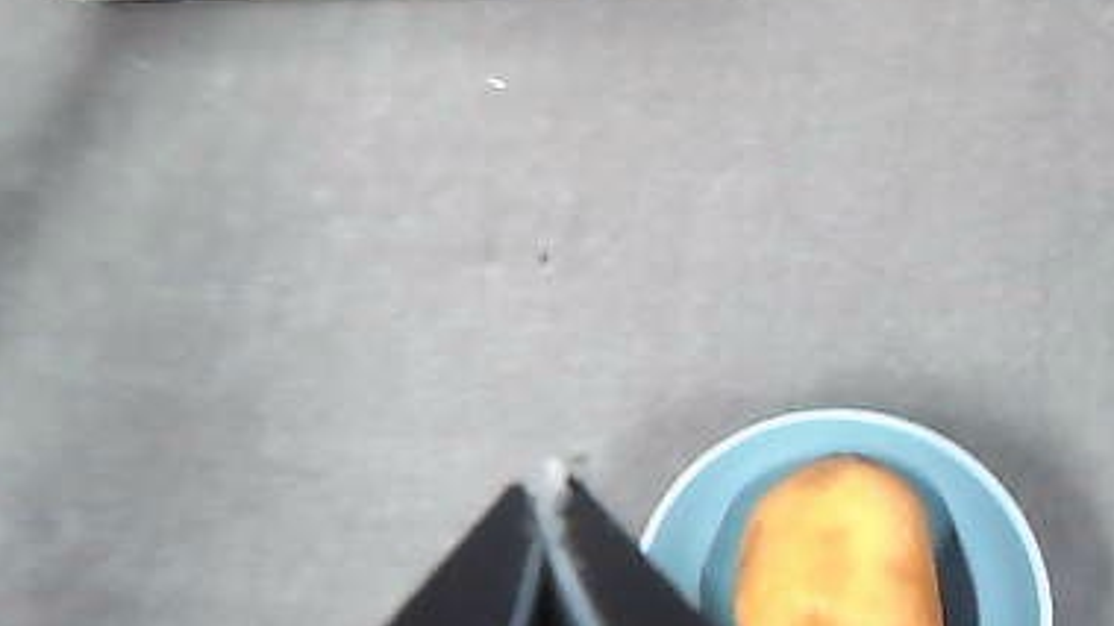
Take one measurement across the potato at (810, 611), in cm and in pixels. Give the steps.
True size ≈ 6.0 cm
Edge pixels: (736, 611), (942, 611)
Size in pixels = 942 - 736 = 206 px
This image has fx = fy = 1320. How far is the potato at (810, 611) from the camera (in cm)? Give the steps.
Distance from the camera = focal length * true size / size in pixels = 1320 * 6.0 / 206 = 38.4 cm
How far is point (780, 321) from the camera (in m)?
0.491
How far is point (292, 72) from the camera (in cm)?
62.8
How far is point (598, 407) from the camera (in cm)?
49.9
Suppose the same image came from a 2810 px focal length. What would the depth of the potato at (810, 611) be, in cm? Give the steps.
Distance from the camera = focal length * true size / size in pixels = 2810 * 6.0 / 206 = 81.8 cm
